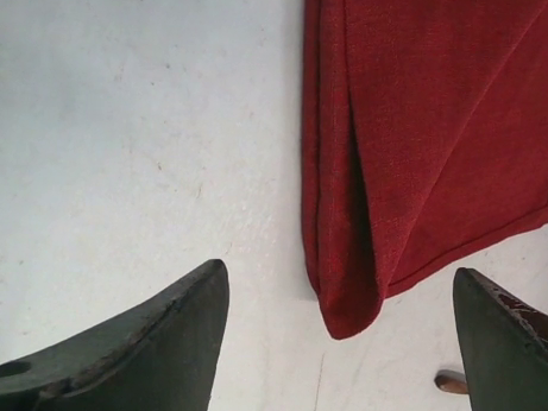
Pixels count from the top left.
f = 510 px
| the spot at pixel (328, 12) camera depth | 20.9 cm |
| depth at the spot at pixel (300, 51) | 21.7 cm |
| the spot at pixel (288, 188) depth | 23.4 cm |
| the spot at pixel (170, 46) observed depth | 18.7 cm |
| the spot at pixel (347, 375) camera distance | 30.0 cm |
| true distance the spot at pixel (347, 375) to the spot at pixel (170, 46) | 21.0 cm |
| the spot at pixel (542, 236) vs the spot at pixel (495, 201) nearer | the spot at pixel (495, 201) |
